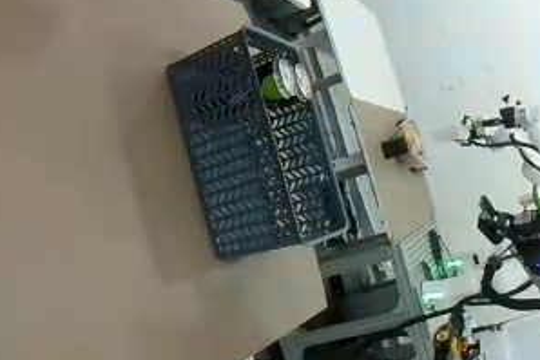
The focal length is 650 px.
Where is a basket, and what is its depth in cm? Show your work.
Location: (258, 152)
Edges: (225, 39), (284, 246)
Span in pixels = sqrt((284 - 225)**2 + (246 - 39)**2) = 215 px
Real span ~ 28.4 cm
Depth = focal length * real span / span in pixels = 650 * 28.4 / 215 = 85.9 cm
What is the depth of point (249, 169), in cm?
83.2
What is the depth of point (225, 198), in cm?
85.1
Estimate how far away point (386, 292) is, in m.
3.148
